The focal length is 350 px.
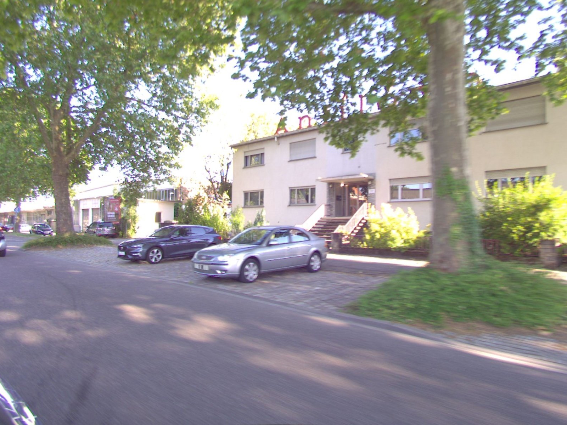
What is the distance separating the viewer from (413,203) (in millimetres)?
19750

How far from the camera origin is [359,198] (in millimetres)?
25829

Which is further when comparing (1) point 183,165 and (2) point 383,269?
(1) point 183,165

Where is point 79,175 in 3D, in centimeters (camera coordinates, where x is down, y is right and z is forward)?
(-280, -1575, 2719)

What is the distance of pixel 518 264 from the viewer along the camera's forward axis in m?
6.69

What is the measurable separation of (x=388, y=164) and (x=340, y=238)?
648cm

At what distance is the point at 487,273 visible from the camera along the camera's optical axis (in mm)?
5678

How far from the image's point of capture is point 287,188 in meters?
25.9

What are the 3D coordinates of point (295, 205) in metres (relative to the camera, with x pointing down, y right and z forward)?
(-0.46, 0.89, 25.32)

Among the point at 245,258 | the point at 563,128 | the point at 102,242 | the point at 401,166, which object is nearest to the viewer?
the point at 245,258

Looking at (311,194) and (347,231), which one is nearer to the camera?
(347,231)

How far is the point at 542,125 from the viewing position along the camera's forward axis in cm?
1592

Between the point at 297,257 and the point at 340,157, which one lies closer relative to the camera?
the point at 297,257

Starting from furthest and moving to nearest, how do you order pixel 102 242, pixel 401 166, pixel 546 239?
pixel 102 242, pixel 401 166, pixel 546 239

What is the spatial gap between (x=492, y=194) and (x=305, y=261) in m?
11.8

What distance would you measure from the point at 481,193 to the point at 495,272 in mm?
13495

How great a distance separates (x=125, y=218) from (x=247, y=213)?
12.3 metres

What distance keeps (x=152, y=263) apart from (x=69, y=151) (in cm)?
1496

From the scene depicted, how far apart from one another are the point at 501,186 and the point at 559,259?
1146cm

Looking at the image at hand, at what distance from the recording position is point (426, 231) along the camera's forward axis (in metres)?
15.3

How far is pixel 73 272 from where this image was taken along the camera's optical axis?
990 centimetres

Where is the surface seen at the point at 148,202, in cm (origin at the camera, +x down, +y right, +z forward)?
(-98, -1367, 3573)

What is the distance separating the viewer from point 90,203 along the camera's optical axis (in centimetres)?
6486
